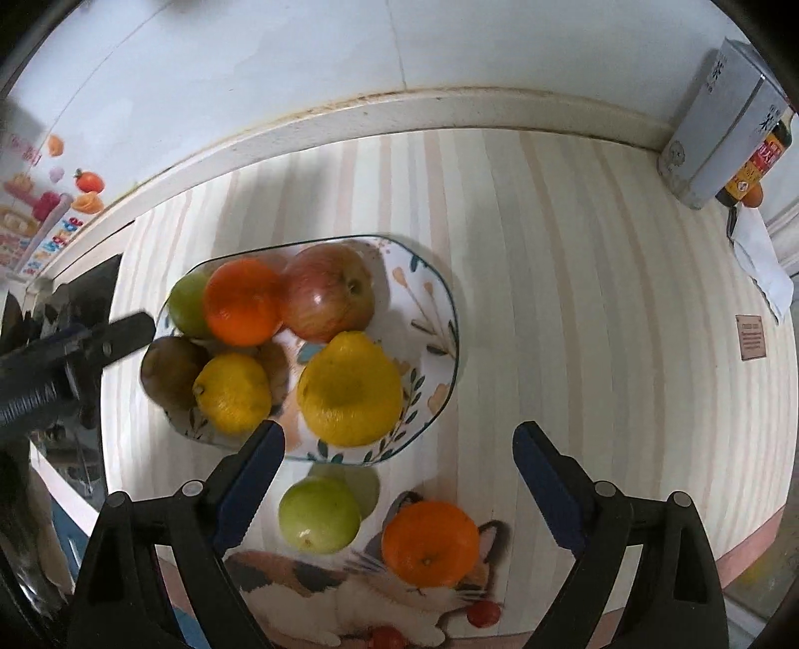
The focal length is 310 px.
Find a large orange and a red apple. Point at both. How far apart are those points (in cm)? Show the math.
Large orange: at (431, 541), depth ≈ 15.2 cm
Red apple: at (328, 296), depth ≈ 16.8 cm
Gap in the image plane ≈ 15.4 cm
Depth gap = 16.8 - 15.2 = 1.6 cm
Distance = sqrt(gap in the image plane^2 + depth gap^2) = sqrt(15.4^2 + 1.6^2) = 15.5 cm
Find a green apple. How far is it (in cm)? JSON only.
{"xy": [317, 512], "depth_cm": 15.7}
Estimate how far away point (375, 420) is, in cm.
16.0
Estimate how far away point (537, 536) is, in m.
0.179
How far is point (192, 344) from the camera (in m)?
0.208
